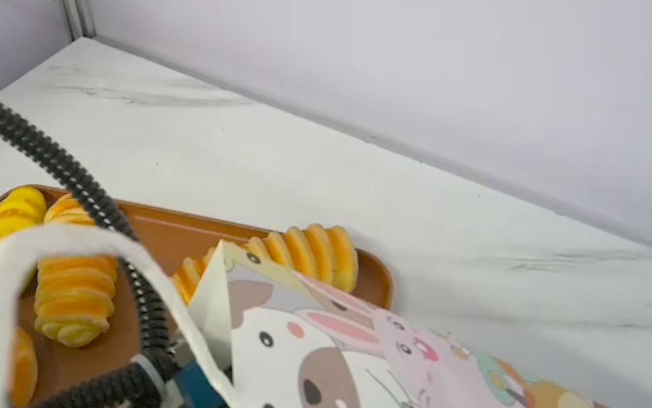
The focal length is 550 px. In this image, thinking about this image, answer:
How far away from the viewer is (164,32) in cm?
70.2

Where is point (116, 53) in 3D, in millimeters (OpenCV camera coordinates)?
(-280, -191, 709)

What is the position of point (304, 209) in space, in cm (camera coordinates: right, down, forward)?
(-2.5, 0.5, 52.2)

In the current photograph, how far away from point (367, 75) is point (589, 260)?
0.243 metres

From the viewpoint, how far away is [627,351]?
44.3 centimetres

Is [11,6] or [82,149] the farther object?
[11,6]

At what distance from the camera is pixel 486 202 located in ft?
1.760

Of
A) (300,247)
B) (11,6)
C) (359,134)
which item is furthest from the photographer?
(11,6)

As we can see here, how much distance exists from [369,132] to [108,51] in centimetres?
36.4

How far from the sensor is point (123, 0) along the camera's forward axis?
0.713 meters

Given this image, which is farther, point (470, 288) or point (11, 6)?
point (11, 6)

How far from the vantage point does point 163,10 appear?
683 mm

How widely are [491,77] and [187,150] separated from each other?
11.09 inches

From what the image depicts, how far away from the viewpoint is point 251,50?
2.115ft

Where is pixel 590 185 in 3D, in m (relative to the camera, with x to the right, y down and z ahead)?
(0.204, -0.011, 0.541)

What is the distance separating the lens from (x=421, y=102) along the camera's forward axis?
1.889ft

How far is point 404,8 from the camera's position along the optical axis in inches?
20.95

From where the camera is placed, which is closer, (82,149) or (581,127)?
(581,127)

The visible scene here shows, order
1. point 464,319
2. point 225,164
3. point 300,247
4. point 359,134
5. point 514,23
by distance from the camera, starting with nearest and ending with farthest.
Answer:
point 300,247 → point 464,319 → point 514,23 → point 225,164 → point 359,134

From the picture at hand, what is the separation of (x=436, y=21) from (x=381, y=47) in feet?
0.189

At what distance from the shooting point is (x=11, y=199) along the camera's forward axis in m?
0.462

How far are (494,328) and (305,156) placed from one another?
228mm

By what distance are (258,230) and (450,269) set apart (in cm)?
15.4
